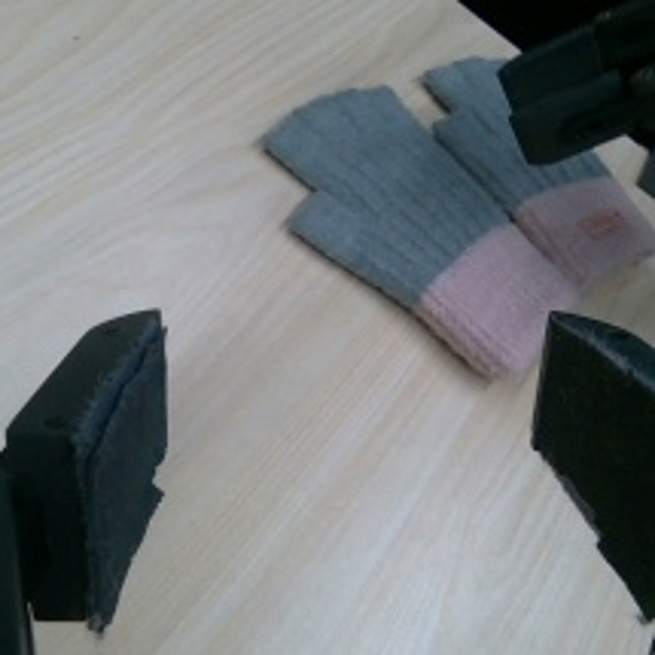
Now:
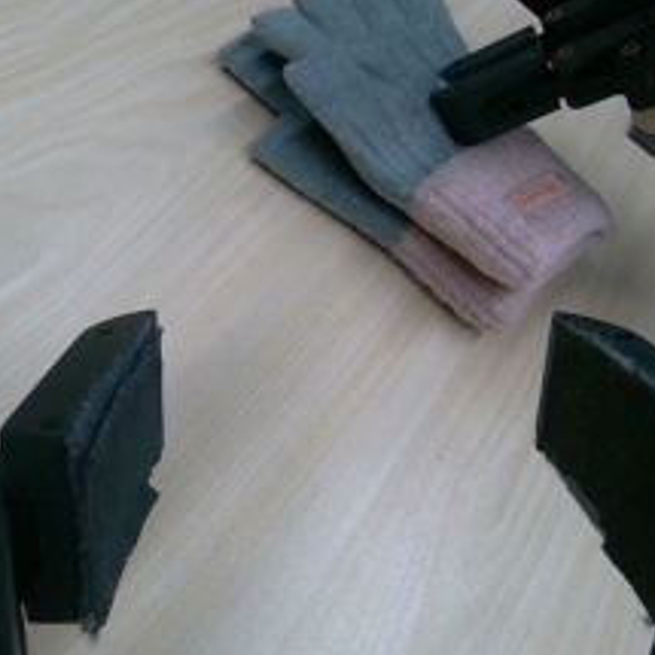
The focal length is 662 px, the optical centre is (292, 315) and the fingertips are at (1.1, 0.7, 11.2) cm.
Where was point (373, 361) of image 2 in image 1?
[397, 410]
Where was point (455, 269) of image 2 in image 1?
[468, 325]
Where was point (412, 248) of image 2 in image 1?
[431, 307]
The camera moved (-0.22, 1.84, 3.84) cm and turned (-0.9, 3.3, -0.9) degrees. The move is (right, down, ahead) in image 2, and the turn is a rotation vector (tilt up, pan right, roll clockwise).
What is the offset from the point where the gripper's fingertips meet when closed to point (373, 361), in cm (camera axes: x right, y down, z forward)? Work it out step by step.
Same point in image 1: (397, 410)
Lens distortion: small
With the camera's turn undone = (397, 410) rotated by (0.9, -3.3, 0.9) degrees = (357, 400)
Disparity in y = 400 - 361 = 39 px
Pixels from centre = 400 - 315 = 85 px
Depth = (focal length * move down - pixels from centre * move ahead) / disparity = (662 * 1.84 - 85 * 3.84) / 39 = (1218.08 - 326.4) / 39 = 891.68 / 39 = 22.9 cm
Right of the camera = (x - centre x) * depth / focal length = (373 - 292) * 22.9 / 662 = 2.8 cm
Down from the camera = (y - centre y) * depth / focal length = (361 - 315) * 22.9 / 662 = 1.6 cm
Offset = (right, down, depth) - fingertips = (2.8, 1.6, 22.9) - (1.1, 0.7, 11.2) = (1.7, 0.9, 11.7) cm
Between the fingers? no
